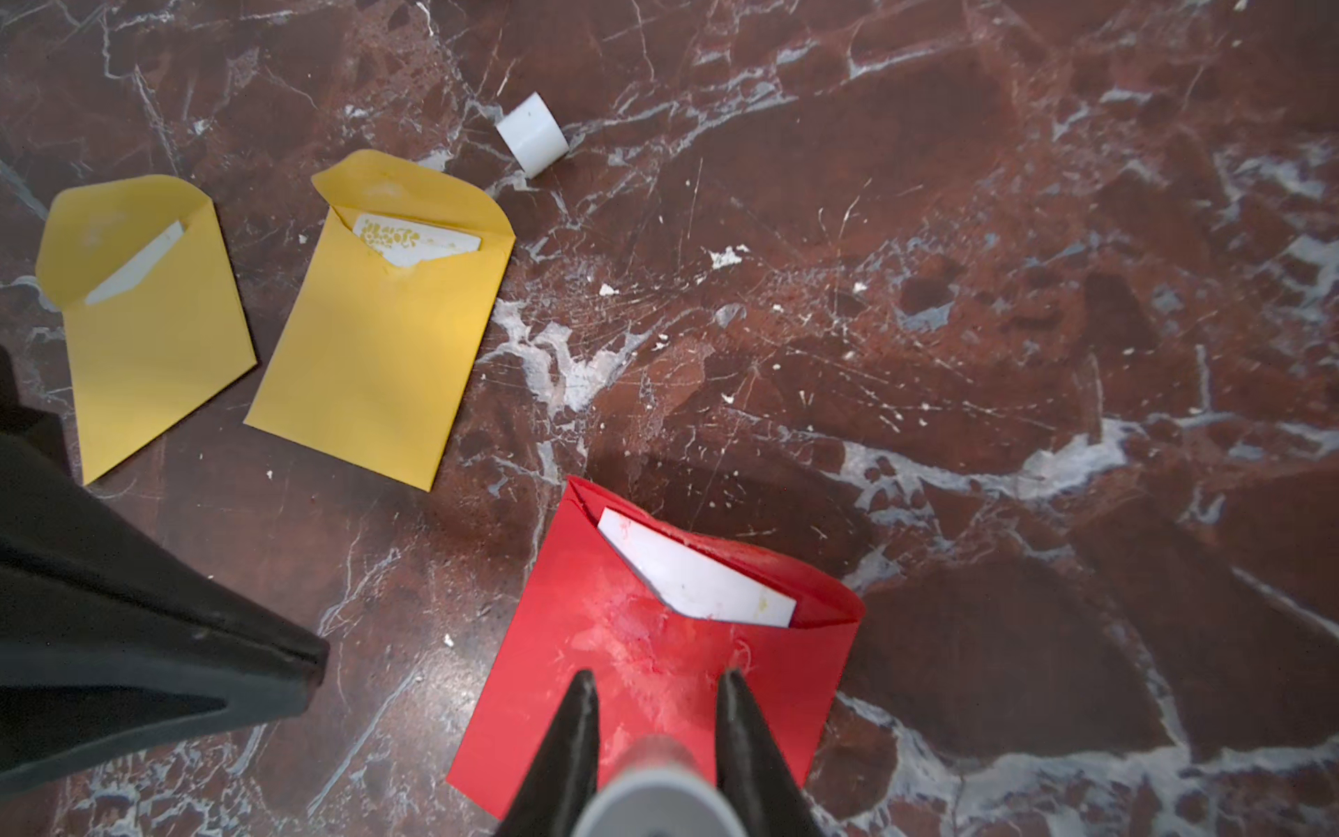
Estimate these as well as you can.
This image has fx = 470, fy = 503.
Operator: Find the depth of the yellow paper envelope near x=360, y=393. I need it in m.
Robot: 0.214 m, roughly.
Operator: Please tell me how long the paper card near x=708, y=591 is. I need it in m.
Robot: 0.063 m end to end.
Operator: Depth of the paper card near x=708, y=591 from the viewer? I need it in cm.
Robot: Roughly 16.2 cm.
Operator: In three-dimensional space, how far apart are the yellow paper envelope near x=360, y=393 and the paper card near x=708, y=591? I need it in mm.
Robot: Approximately 174 mm.
